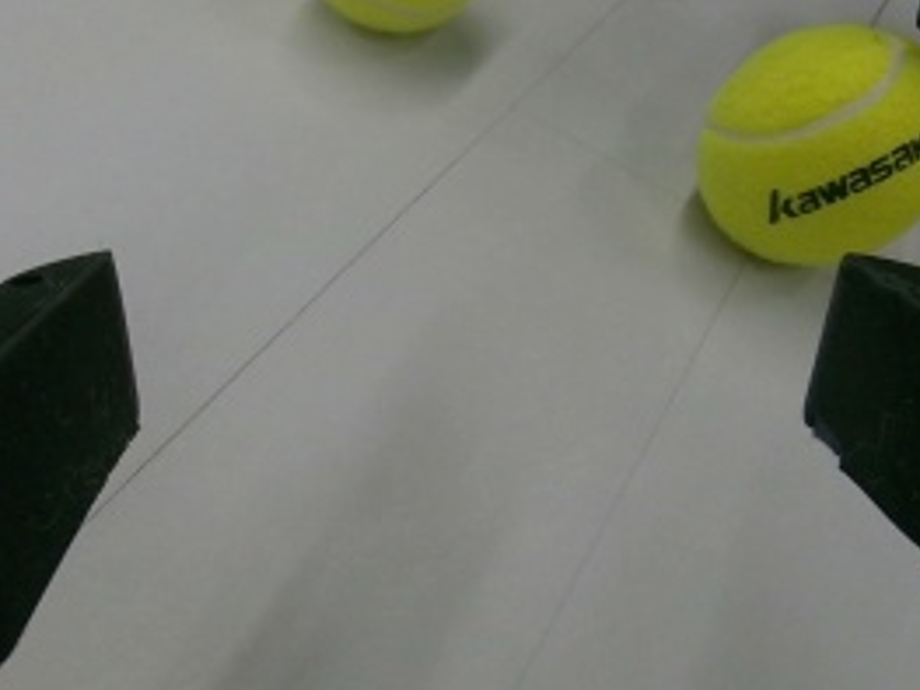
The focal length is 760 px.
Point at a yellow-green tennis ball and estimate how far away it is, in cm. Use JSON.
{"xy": [834, 134], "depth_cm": 18.8}
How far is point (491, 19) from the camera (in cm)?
29.5
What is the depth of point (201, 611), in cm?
14.9
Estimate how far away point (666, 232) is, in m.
0.237
